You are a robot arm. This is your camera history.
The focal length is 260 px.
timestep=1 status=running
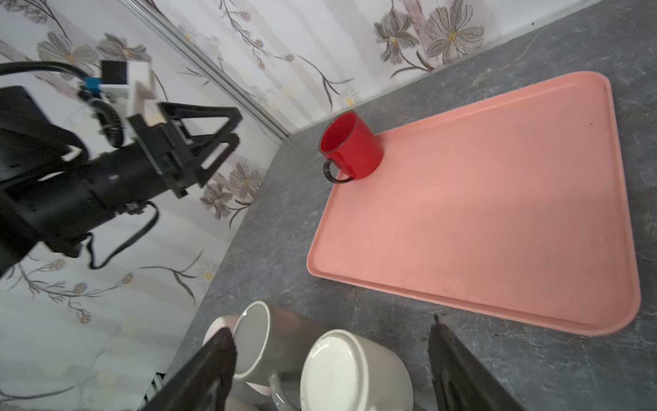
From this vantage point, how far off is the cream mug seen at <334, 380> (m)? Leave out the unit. 0.245
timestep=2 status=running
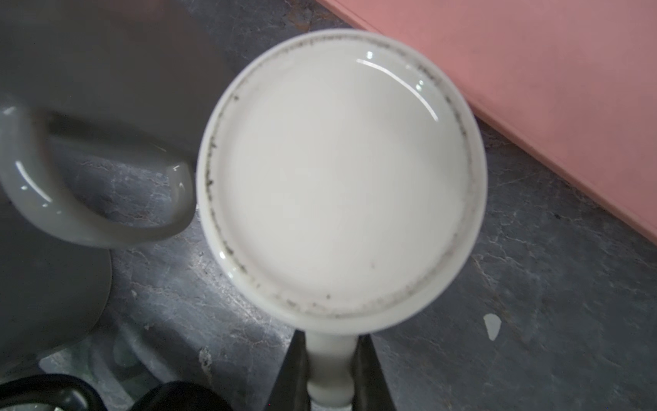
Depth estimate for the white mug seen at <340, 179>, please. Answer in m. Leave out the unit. 0.067
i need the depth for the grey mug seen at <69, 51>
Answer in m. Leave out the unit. 0.069
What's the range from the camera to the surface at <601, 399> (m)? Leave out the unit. 0.133
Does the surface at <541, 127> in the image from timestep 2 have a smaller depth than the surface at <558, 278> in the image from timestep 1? yes
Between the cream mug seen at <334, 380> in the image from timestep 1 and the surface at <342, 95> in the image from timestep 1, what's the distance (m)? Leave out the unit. 0.619
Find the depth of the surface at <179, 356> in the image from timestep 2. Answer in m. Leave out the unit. 0.152
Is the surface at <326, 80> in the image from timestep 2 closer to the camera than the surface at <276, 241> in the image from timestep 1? yes
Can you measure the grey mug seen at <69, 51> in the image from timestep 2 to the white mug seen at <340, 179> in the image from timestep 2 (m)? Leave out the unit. 0.080
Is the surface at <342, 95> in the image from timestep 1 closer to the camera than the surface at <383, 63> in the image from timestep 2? no
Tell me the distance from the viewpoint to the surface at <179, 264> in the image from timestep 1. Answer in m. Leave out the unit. 0.715
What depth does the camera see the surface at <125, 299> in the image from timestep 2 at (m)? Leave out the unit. 0.157
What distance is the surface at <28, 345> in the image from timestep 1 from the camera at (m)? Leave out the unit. 0.535
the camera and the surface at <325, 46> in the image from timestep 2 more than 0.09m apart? no
